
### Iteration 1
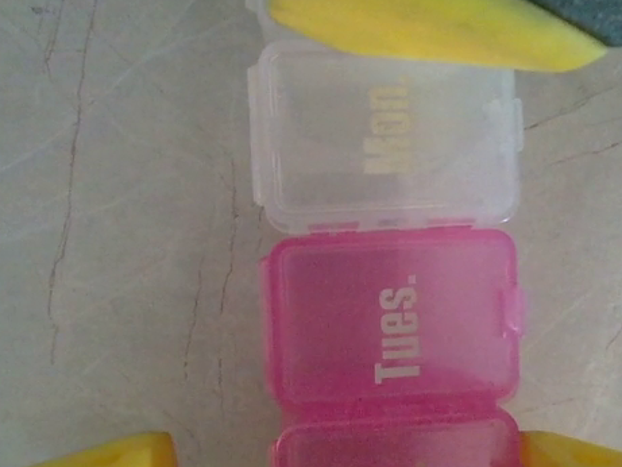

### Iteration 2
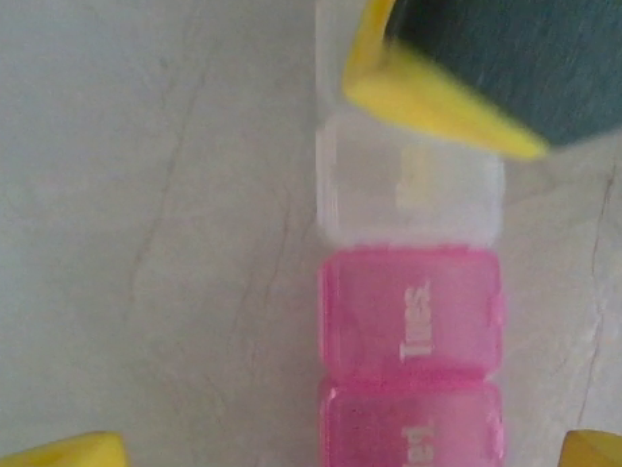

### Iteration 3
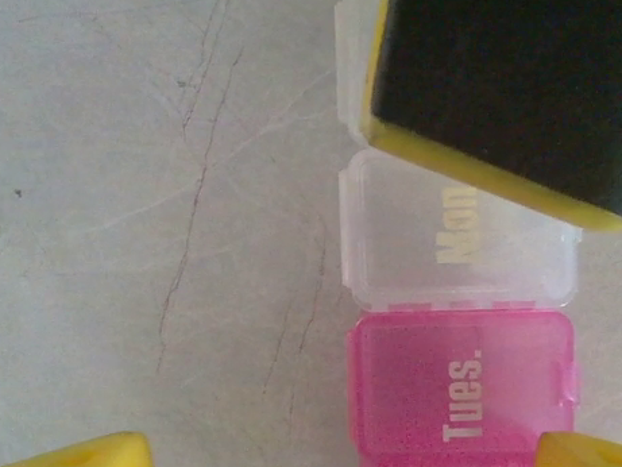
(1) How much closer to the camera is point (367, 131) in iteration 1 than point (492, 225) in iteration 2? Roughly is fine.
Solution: 4 cm
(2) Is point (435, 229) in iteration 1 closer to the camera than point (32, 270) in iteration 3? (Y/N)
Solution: Y

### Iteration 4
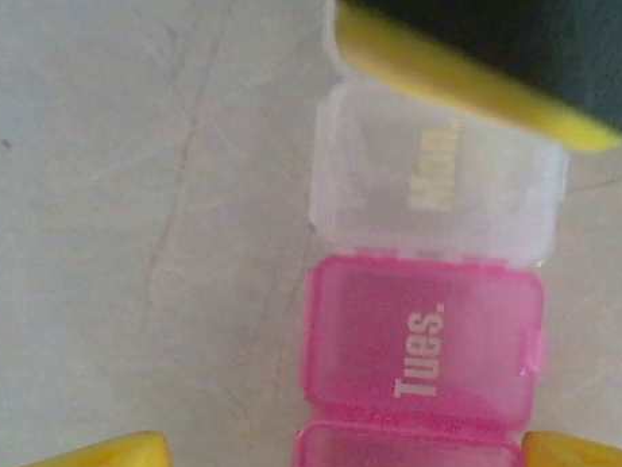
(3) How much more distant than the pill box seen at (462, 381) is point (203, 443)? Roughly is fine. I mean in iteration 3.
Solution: 3 cm
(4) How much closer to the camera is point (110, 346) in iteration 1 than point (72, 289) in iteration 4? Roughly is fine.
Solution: 2 cm
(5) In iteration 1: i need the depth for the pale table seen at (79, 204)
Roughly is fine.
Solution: 10 cm
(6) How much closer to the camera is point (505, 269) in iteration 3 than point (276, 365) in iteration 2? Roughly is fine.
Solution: 4 cm
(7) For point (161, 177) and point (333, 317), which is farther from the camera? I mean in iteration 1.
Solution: point (161, 177)
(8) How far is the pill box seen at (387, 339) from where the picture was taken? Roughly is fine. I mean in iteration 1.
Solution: 8 cm
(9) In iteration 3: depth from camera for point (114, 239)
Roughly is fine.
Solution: 12 cm
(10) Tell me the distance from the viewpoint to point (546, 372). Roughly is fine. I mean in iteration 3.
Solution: 9 cm
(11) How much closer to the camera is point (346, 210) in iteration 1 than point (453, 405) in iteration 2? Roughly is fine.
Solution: 3 cm
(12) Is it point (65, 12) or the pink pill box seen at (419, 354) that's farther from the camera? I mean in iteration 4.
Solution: point (65, 12)
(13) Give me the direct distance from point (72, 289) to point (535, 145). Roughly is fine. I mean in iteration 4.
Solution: 10 cm
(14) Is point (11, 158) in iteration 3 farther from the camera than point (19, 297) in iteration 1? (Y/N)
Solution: Y
